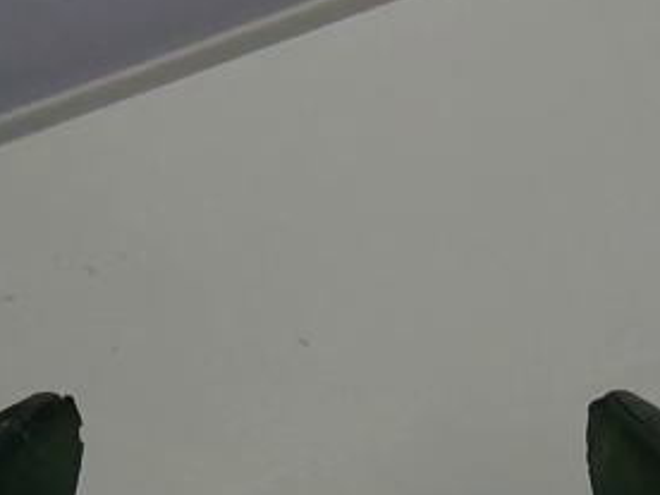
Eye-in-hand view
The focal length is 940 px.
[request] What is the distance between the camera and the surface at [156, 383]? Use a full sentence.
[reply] The camera sees the surface at [156, 383] at a depth of 50.2 cm.
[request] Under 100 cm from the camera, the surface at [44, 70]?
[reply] yes
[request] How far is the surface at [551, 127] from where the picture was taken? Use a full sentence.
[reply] The distance from the camera to the surface at [551, 127] comes out to 57.5 cm.
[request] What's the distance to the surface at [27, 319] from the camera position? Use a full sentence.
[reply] The surface at [27, 319] has a depth from the camera of 54.5 cm.
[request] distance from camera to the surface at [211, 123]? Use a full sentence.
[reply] From the look of it, the surface at [211, 123] is 62.6 cm from the camera.
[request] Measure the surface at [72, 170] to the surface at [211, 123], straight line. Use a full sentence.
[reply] In the real scene, the surface at [72, 170] and the surface at [211, 123] are separated by 9.5 cm, point to point.
